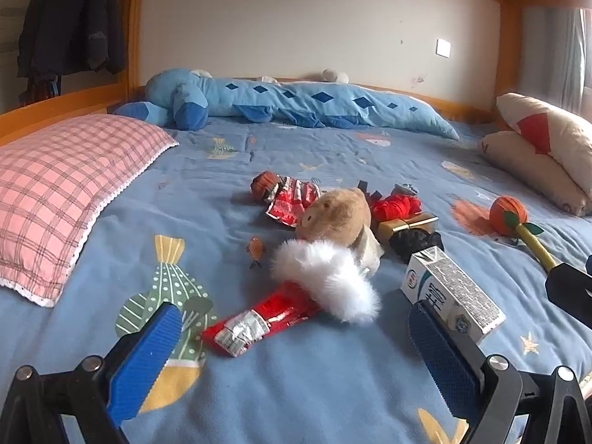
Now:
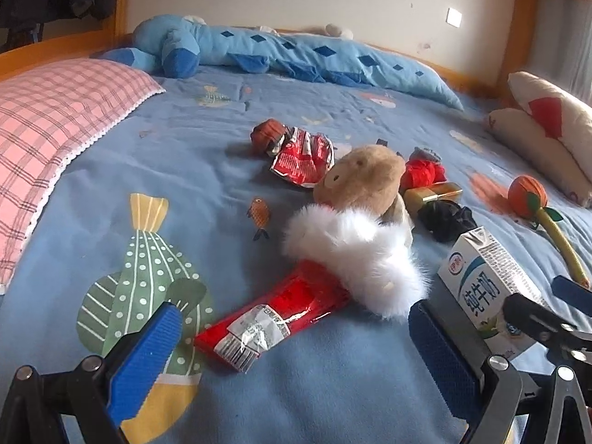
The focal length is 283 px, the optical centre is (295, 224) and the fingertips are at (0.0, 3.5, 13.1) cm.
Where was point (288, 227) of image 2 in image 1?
[274, 258]
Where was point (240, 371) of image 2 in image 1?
[232, 354]
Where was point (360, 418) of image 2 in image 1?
[321, 393]
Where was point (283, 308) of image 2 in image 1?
[265, 312]
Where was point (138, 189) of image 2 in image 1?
[160, 231]
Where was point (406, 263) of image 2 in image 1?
[356, 277]
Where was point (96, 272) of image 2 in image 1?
[129, 292]
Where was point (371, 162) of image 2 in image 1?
[334, 203]
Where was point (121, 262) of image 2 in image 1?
[149, 285]
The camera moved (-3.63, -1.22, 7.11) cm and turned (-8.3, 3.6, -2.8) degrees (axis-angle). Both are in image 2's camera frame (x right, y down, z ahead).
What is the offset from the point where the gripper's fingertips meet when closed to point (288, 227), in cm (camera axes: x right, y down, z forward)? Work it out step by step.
Same point in image 1: (274, 258)
Lens distortion: small
With the camera's turn undone = (274, 258) rotated by (8.3, -3.6, 2.8) degrees = (256, 215)
Shift in x = 256 - 288 = -32 px
Pixels from centre = 256 - 295 = -39 px
Depth = (focal length * move right - pixels from centre * move ahead) / shift = (283 * (-3.63) - (-39) * 7.11) / (-32) = (-1027.29 - (-277.29)) / (-32) = -750 / (-32) = 23.4 cm
Right of the camera = (x - centre x) * depth / focal length = (288 - 295) * 23.4 / 283 = -0.6 cm
Down from the camera = (y - centre y) * depth / focal length = (227 - 224) * 23.4 / 283 = 0.2 cm
From the fingertips = (right, down, depth) - fingertips = (-0.6, 0.2, 23.4) - (0.0, 3.5, 13.1) = (-0.6, -3.3, 10.3) cm
If I closed now, would that point be between the fingertips? no
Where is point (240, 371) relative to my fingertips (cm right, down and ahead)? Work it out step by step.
Same point in image 1: (232, 354)
Lens distortion: large, but it mostly cancels out here
With the camera's turn undone = (232, 354) rotated by (8.3, -3.6, 2.8) degrees = (212, 305)
Shift in y = 305 - 371 = -66 px
Pixels from centre = 305 - 224 = 81 px
Depth = (focal length * move down - pixels from centre * move ahead) / shift = (283 * (-1.22) - 81 * 7.11) / (-66) = (-345.26 - 575.91) / (-66) = -921.17 / (-66) = 14.0 cm
Right of the camera: about -3.1 cm
Down from the camera: about 8.2 cm
From the fingertips = (right, down, depth) - fingertips = (-3.1, 8.2, 14.0) - (0.0, 3.5, 13.1) = (-3.1, 4.7, 0.9) cm
If I closed now, would that point be between the fingertips? no
